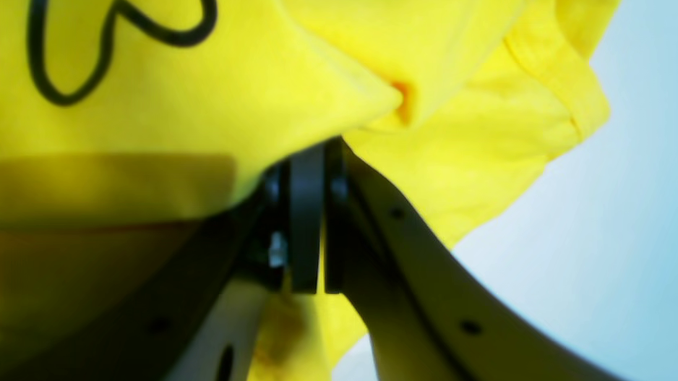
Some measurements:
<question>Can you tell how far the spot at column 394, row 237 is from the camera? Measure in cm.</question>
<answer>7.6 cm.</answer>
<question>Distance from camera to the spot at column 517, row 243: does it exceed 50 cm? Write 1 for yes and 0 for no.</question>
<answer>0</answer>
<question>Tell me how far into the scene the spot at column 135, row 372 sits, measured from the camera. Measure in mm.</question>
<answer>49 mm.</answer>
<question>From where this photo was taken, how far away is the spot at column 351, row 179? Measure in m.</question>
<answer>0.094 m.</answer>
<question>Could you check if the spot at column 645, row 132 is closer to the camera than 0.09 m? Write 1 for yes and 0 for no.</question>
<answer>0</answer>
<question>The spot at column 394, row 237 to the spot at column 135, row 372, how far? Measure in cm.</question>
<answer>4.8 cm.</answer>
